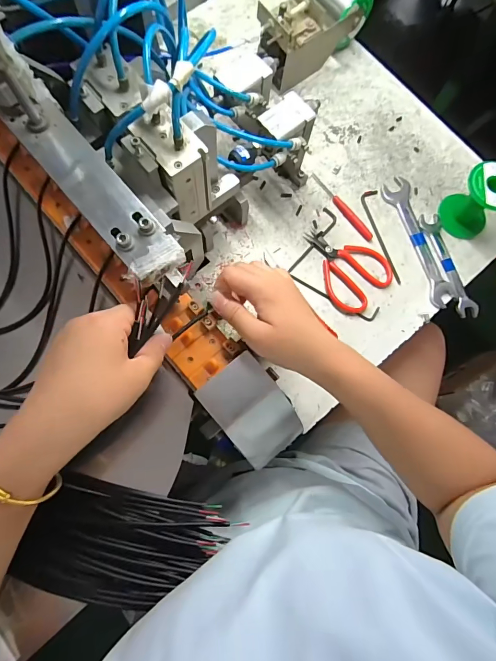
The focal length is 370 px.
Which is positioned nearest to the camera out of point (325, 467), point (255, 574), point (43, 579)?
point (255, 574)

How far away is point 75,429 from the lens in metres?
0.237

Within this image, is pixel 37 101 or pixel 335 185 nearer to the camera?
pixel 37 101

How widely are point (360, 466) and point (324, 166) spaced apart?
439 mm

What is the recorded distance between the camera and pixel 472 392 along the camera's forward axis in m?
1.033

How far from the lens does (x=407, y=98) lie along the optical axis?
57.8 cm

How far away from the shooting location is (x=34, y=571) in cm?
29.6

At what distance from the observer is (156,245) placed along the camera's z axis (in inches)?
10.87

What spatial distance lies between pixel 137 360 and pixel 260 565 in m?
0.163

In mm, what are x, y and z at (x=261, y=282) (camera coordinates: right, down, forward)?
(12, -41, 319)

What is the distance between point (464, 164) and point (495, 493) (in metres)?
0.480

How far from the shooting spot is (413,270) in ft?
1.696

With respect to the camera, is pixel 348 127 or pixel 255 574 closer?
pixel 255 574

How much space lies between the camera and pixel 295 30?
0.507 meters

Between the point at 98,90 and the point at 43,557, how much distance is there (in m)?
0.403

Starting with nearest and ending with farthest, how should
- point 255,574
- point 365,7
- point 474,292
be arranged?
point 255,574
point 365,7
point 474,292

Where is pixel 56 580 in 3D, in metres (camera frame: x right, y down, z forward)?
(-0.158, 0.207, 0.297)

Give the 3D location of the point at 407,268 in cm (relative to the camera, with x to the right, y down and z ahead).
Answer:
(22.2, -8.6, 51.7)

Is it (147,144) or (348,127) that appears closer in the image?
(147,144)

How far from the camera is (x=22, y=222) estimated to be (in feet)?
1.243

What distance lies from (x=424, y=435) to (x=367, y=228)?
0.318m

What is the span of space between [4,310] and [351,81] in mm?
589

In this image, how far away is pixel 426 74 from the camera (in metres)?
1.106
